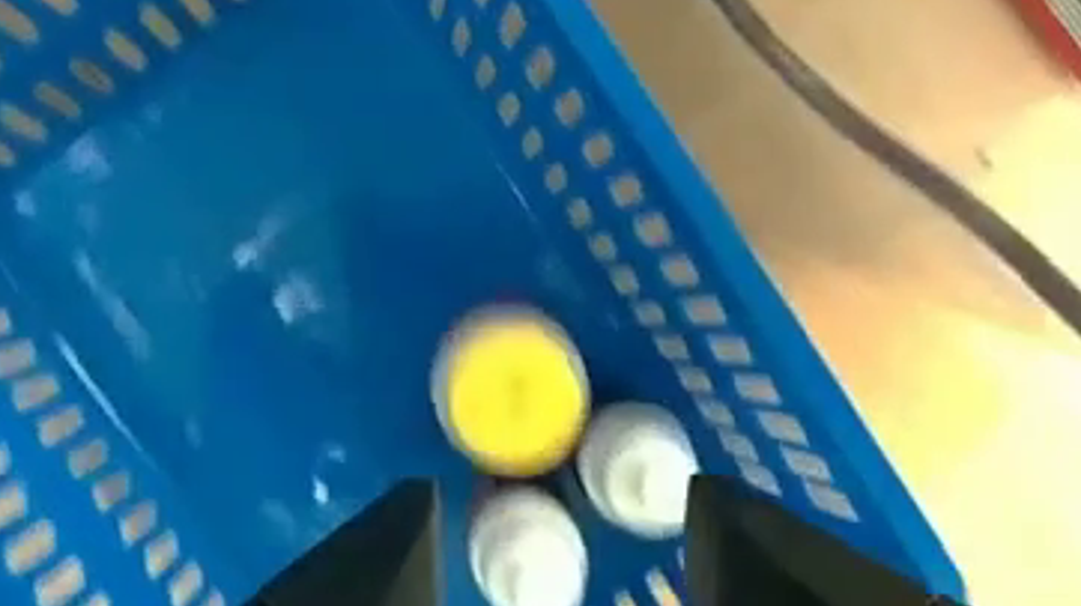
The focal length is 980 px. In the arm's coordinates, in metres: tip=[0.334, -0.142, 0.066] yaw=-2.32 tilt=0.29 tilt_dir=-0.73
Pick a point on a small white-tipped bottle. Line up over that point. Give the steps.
Small white-tipped bottle: pixel (637, 467)
Spot straight below the gripper: (564, 469)
Offset right in the picture ≈ 0.011 m
Offset up in the picture ≈ 0.000 m
Picture right, in the arm's axes = (cos(yaw), sin(yaw)) = (cos(-2.32), sin(-2.32)) = (-0.681, -0.732)
Picture up, in the arm's axes = (-sin(yaw), cos(yaw)) = (0.732, -0.681)
Move = offset right × picture right + offset up × picture up = 0.011 × (-0.681, -0.732) + 0.000 × (0.732, -0.681) = (-0.007, -0.008) m
New position = tip + move = (0.334, -0.142) + (-0.007, -0.008) = (0.327, -0.150) m
Distance to move = √((-0.007)² + (-0.008)²) = 0.011 m
Already lined up (within 0.02 m)? 0.011 < 0.02, so yes
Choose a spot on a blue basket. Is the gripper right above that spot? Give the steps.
Blue basket: pixel (88, 216)
Spot straight below the gripper: (564, 469)
Offset right in the picture ≈ -0.083 m
Offset up in the picture ≈ 0.040 m
Picture right, in the arm's axes = (cos(yaw), sin(yaw)) = (cos(-2.32), sin(-2.32)) = (-0.681, -0.732)
Picture up, in the arm's axes = (-sin(yaw), cos(yaw)) = (0.732, -0.681)
Move = offset right × picture right + offset up × picture up = -0.083 × (-0.681, -0.732) + 0.040 × (0.732, -0.681) = (0.086, 0.034) m
New position = tip + move = (0.334, -0.142) + (0.086, 0.034) = (0.420, -0.108) m
Distance to move = √(0.086² + 0.034²) = 0.092 m
Lined up (within 0.02 m)? 0.092 ≥ 0.02, so no
